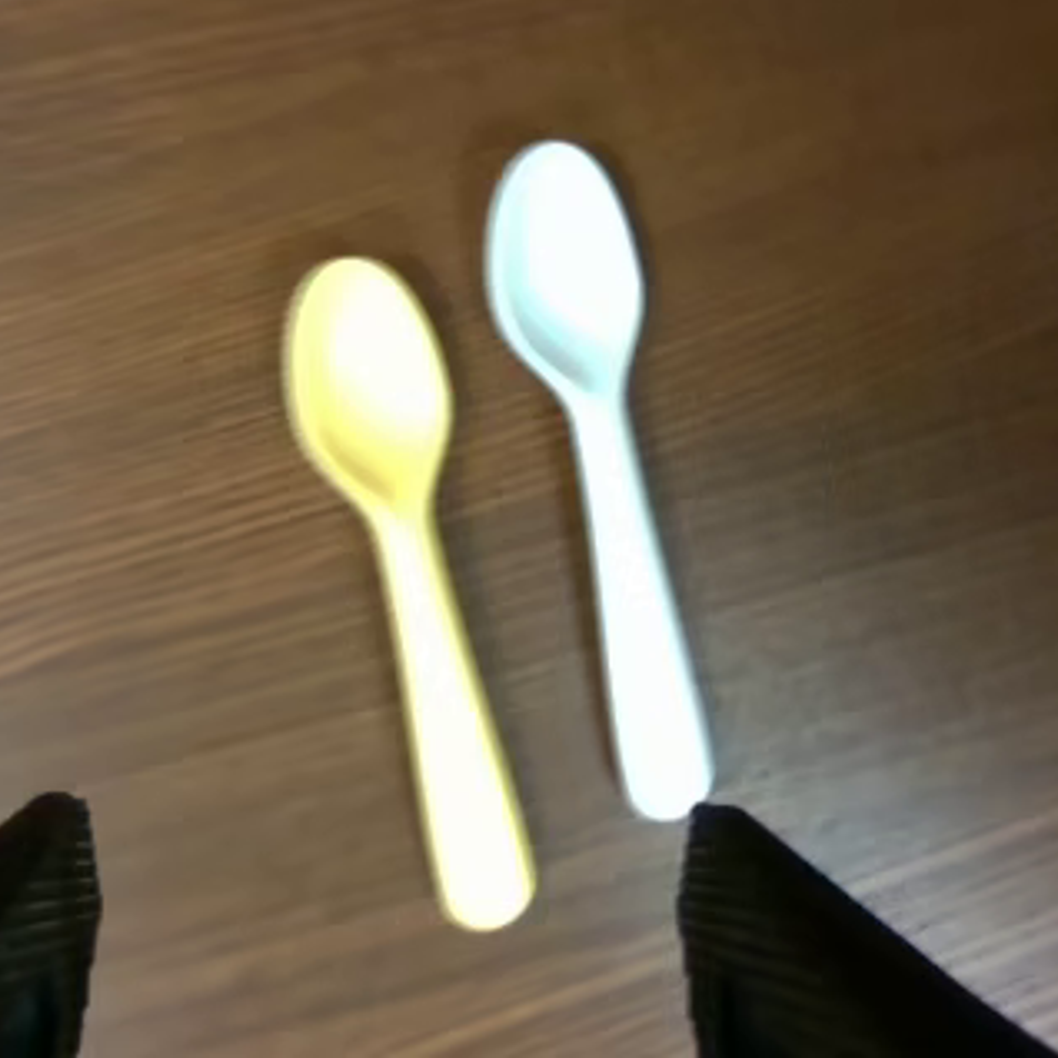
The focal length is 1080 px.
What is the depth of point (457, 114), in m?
0.238
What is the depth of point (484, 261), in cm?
24.3
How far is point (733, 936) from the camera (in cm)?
8.1
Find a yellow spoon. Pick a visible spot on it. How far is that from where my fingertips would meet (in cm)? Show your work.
Where the fingertips would meet: pixel (383, 852), depth ≈ 9.5 cm
Yellow spoon: pixel (370, 397), depth ≈ 23.2 cm
Ahead = object depth - fingertip depth = 23.2 - 9.5 = 13.7 cm
Right of the fingertips ≈ -0.3 cm
Down from the fingertips ≈ -4.7 cm
Straight-line distance = sqrt(ahead^2 + right^2 + down^2) = sqrt(13.7^2 + (-0.3)^2 + (-4.7)^2) = 14.5 cm
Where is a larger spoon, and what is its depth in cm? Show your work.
Position in the image: (563, 261)
Opposite edges: (544, 143), (642, 811)
Apparent size = sqrt((642 - 544)^2 + (811 - 143)^2) = 675 px
Physical size ≈ 15.6 cm
Depth = focal length * physical size / apparent size = 1080 * 15.6 / 675 = 25.0 cm
